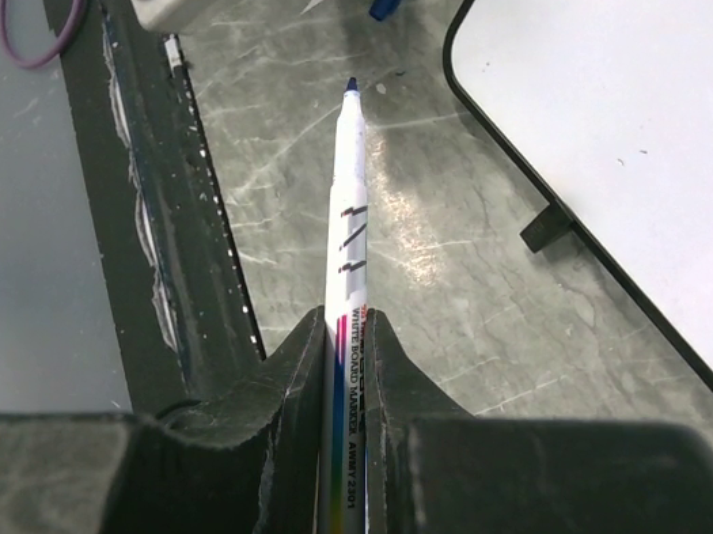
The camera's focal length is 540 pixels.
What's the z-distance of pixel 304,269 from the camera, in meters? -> 0.340 m
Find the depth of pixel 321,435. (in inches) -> 4.7 in
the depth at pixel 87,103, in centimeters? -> 44.4 cm
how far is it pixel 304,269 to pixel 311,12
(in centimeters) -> 17.7 cm
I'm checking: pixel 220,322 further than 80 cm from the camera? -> no
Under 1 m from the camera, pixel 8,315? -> yes
